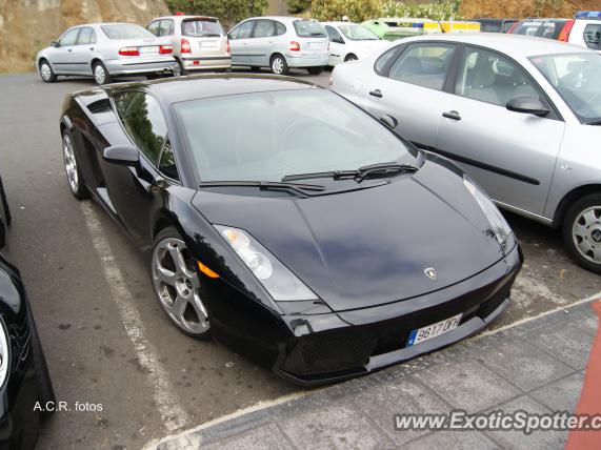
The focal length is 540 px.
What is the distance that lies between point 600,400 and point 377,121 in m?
2.69

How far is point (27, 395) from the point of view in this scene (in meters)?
2.06

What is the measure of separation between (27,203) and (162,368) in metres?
3.10

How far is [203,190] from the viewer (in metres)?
2.99

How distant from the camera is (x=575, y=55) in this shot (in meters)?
4.68

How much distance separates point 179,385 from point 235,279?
656 mm

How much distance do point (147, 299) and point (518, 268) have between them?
7.57 feet

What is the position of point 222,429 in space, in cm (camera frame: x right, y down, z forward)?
(-33, 88, 232)

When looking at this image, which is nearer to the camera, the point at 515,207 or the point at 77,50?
the point at 515,207

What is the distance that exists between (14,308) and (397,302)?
162 centimetres

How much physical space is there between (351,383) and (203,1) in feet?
87.4

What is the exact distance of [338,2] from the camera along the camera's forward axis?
70.8 feet

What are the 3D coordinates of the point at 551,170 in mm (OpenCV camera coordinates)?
(1887, -408, 4036)

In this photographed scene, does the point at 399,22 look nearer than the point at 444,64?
No

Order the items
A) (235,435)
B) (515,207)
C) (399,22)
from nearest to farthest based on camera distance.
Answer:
(235,435), (515,207), (399,22)

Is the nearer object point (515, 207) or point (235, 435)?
point (235, 435)

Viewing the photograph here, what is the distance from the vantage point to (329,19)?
2200 cm

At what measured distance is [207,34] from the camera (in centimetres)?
1361

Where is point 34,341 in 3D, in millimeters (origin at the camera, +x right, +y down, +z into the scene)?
(-1101, 481, 2259)

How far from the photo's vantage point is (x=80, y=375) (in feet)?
9.18

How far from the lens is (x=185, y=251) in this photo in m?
3.00

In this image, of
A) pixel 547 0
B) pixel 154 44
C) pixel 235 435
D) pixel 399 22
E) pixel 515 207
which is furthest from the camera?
pixel 547 0

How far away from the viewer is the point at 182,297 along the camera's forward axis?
305 cm
